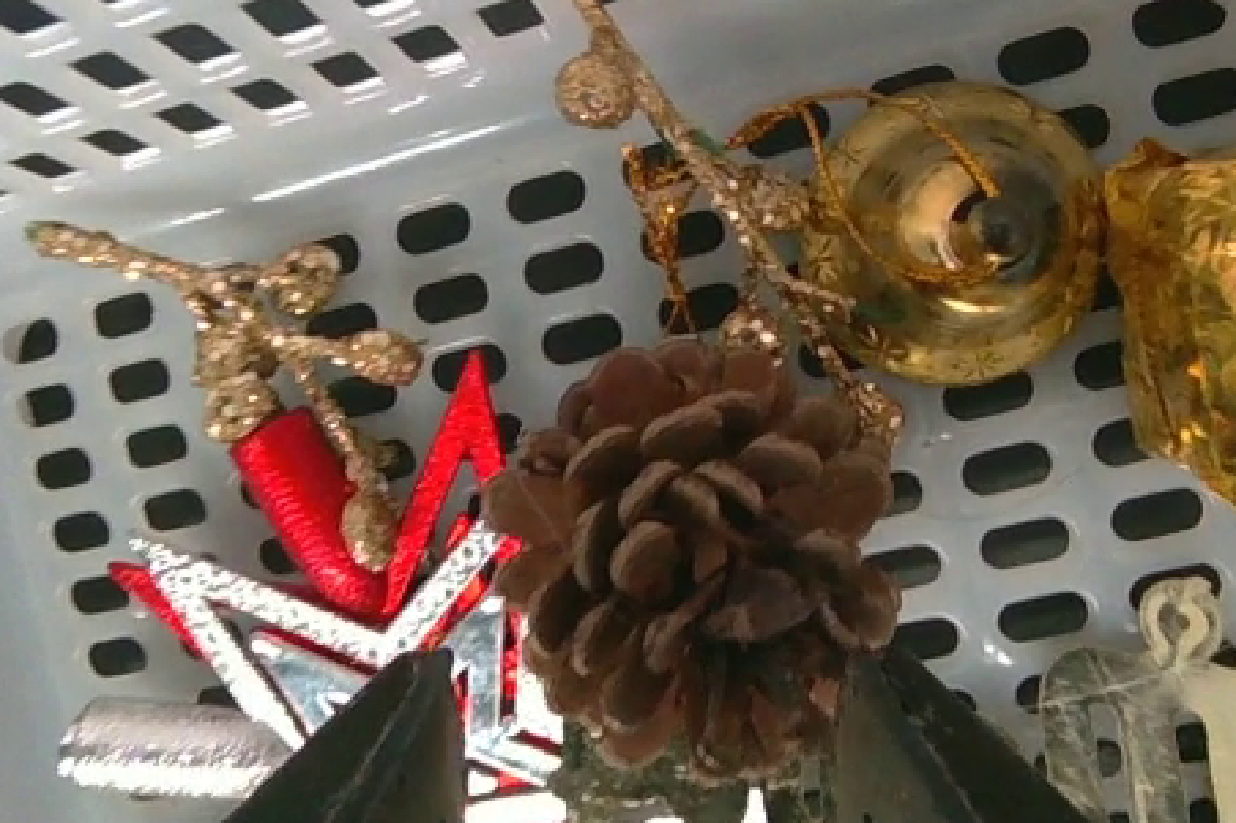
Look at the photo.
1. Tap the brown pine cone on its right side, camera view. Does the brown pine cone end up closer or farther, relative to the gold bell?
farther
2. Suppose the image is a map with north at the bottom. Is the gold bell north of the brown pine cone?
no
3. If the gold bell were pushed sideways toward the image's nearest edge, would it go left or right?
right
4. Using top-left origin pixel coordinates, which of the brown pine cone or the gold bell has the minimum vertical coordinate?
the gold bell
